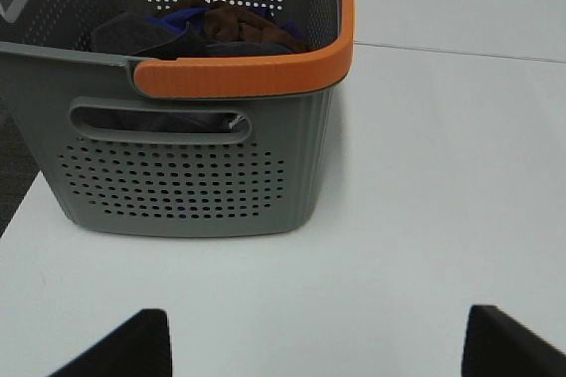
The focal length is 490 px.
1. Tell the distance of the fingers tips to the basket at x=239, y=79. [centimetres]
About 22.7 centimetres from the basket at x=239, y=79.
